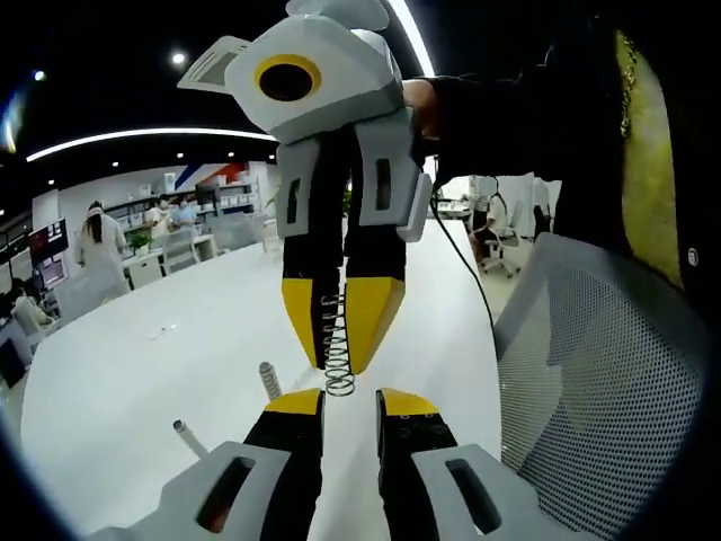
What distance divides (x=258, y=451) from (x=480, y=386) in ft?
0.804

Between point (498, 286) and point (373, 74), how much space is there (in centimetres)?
278.7

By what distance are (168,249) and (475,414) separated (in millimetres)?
3147

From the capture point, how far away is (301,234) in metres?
0.118

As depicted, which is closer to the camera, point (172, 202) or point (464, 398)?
point (464, 398)

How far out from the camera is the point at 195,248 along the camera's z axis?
8.635 feet

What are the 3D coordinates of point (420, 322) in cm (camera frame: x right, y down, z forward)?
(10.3, 6.9, 36.5)

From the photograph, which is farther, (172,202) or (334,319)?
(172,202)

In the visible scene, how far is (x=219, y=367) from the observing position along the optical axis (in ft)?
0.918

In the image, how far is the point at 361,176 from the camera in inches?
4.36

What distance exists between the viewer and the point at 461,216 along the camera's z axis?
2952 mm

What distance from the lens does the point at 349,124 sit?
106 millimetres

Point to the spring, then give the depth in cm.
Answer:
(335, 344), 11.5 cm

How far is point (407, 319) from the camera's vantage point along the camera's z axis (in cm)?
38.1

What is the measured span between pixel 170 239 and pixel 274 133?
3.071 m

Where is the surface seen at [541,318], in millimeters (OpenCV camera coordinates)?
(230, 49, 228)

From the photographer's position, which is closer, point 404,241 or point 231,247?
point 404,241

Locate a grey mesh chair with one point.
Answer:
(596, 371)

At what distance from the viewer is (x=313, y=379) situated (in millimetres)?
262
